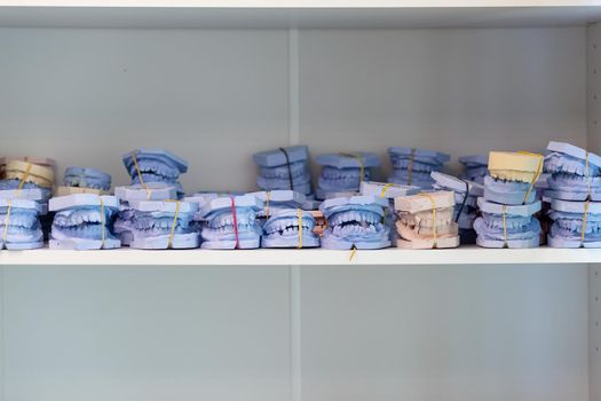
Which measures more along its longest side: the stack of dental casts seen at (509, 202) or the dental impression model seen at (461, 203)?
the stack of dental casts

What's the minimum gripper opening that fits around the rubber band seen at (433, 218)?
4 mm

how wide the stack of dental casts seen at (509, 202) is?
60 mm

